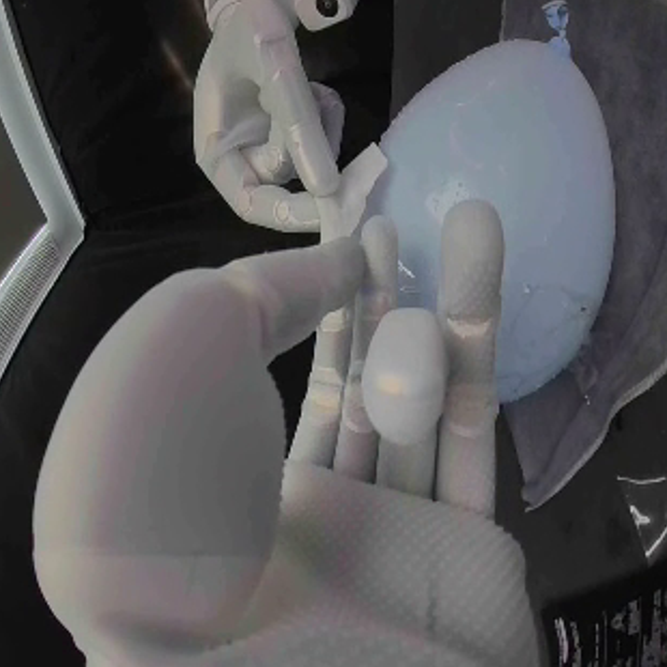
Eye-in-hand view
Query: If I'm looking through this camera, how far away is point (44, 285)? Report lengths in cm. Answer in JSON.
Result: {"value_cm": 95.4}
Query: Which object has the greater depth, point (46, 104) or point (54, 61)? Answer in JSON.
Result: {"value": "point (46, 104)"}
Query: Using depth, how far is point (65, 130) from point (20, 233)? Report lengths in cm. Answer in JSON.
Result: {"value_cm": 46.3}
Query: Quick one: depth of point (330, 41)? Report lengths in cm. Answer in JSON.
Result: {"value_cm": 77.2}
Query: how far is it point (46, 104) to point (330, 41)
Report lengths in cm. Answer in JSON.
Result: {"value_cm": 133.6}
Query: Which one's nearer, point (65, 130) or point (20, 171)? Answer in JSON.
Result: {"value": "point (20, 171)"}
